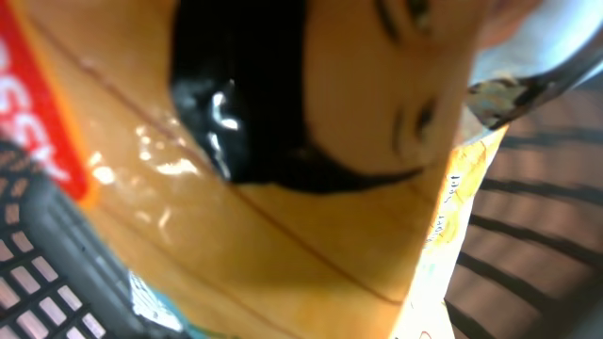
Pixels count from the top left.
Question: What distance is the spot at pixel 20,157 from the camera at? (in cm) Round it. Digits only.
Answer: 23

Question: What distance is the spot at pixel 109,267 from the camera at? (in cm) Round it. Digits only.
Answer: 32

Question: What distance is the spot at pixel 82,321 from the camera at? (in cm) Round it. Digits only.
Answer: 30

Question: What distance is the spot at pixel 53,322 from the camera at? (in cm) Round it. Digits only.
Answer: 27

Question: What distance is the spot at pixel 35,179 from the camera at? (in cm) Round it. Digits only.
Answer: 27

